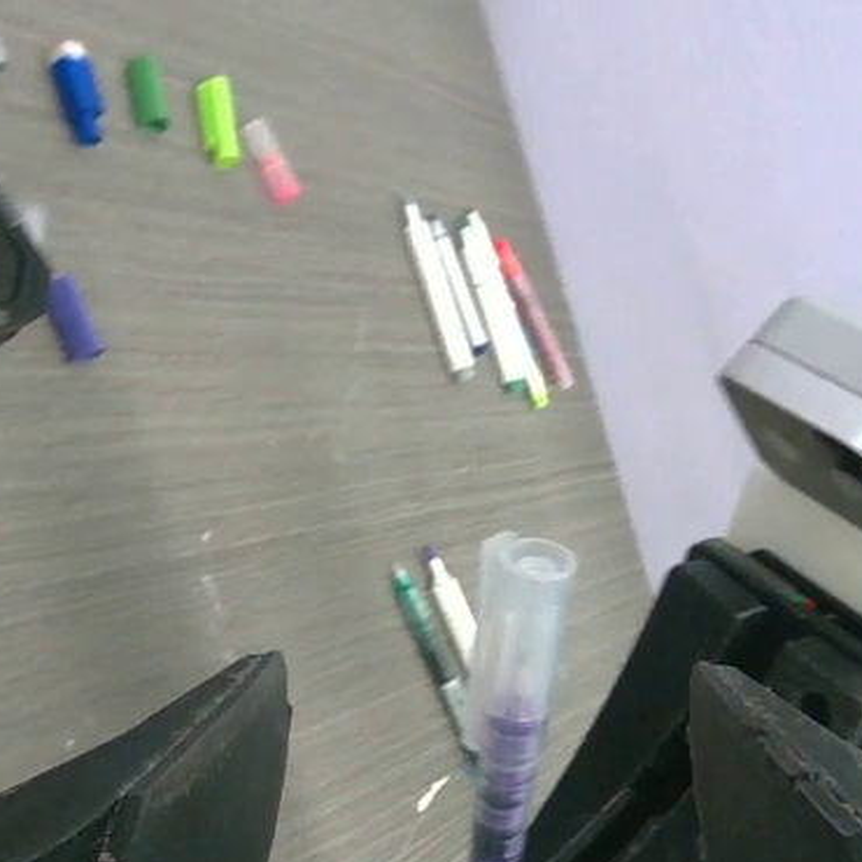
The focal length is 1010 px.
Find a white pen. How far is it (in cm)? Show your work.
Position in the image: (425, 250)
Edges: (407, 201), (465, 378)
Apparent span = sqrt((465 - 407)^2 + (378 - 201)^2) = 186 px
True span: about 10.7 cm
Distance = focal length * true span / apparent span = 1010 * 10.7 / 186 = 58.1 cm
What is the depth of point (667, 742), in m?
0.22
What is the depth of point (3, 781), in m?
0.32
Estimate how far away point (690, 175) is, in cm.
68.7
